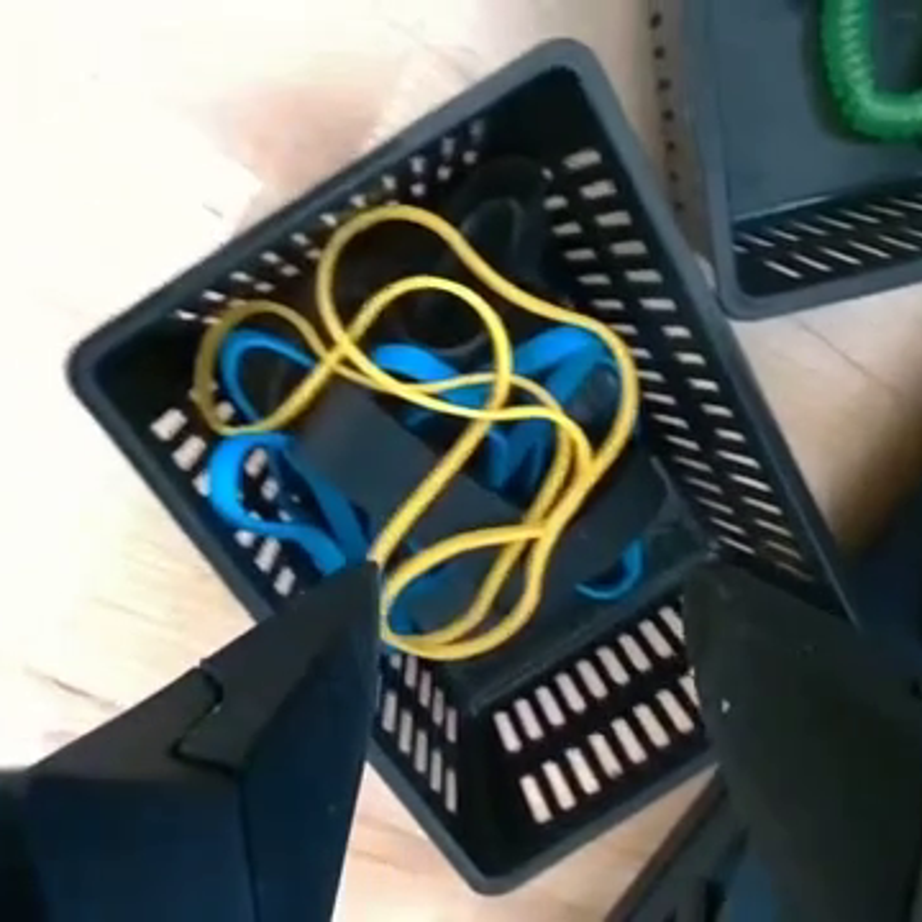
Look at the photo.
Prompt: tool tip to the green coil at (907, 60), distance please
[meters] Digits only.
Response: 0.186

